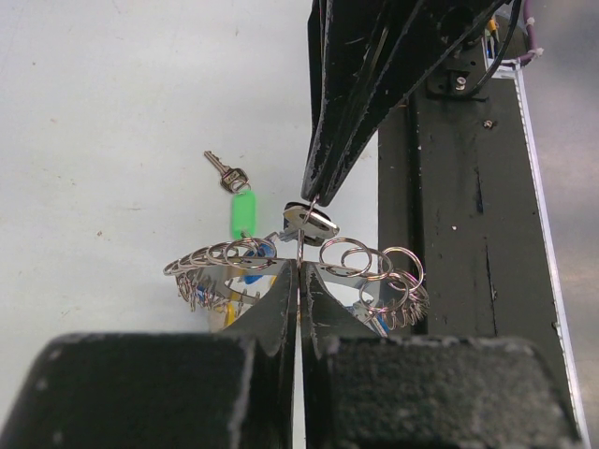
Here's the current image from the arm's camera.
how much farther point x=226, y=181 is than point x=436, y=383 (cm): 30.9
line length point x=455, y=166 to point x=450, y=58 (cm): 13.9
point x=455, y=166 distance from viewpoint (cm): 36.5
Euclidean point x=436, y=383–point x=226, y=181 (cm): 32.5
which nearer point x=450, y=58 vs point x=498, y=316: point x=498, y=316
